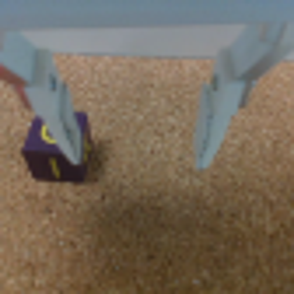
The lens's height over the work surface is 21.5 cm.
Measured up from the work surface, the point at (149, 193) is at 0.0 cm.
